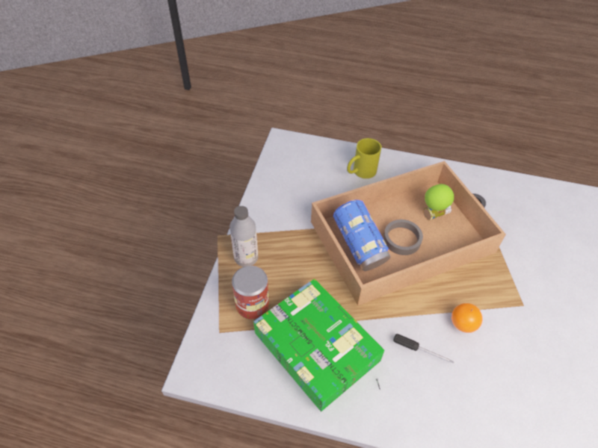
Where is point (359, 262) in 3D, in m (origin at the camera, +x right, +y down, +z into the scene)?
(0.136, 0.087, 1.163)

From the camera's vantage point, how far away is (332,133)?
2665 mm

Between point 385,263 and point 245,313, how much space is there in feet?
1.170

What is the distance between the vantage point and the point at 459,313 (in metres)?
1.099

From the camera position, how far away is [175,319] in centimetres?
199.7

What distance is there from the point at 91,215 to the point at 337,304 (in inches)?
62.32

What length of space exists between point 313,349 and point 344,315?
0.337 ft

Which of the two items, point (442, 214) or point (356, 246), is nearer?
point (356, 246)

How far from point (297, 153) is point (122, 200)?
1.209m

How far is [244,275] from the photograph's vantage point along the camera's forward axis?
3.537 ft

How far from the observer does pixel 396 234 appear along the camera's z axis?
4.216 ft

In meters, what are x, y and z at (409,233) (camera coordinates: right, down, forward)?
(0.275, 0.023, 1.289)

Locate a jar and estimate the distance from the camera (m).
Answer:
(362, 235), 1.153 m

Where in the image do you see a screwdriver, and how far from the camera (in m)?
[414,346], 1.086 m

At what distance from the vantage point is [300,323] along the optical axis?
1.070 m

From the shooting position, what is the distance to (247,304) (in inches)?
42.53

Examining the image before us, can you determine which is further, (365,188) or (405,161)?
(405,161)

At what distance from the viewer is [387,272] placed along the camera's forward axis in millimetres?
1217

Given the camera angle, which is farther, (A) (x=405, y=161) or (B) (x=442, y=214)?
(A) (x=405, y=161)
